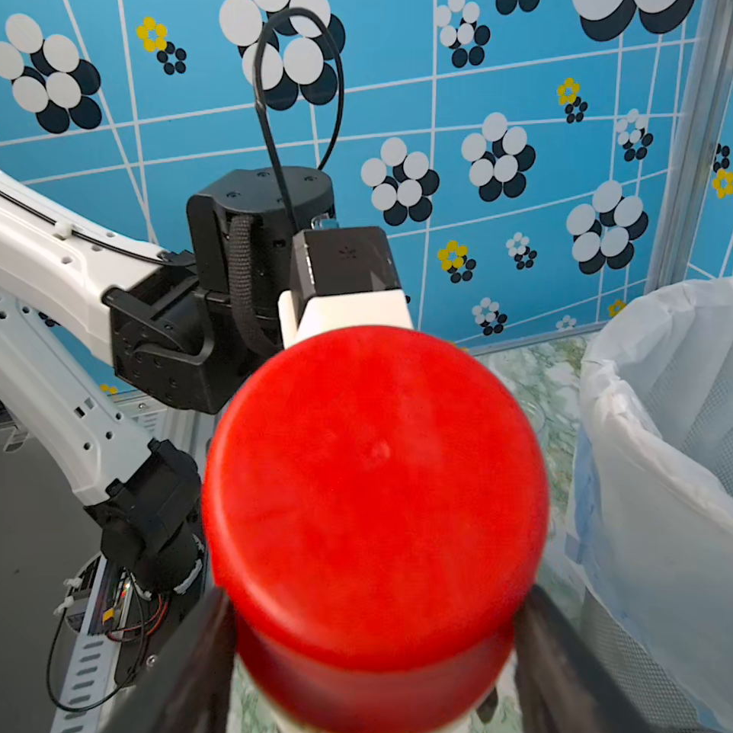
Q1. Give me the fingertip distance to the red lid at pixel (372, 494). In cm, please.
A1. The gap is 2.8 cm.

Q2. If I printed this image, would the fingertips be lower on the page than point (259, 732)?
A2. No.

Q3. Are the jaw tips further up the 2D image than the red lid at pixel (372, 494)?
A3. No.

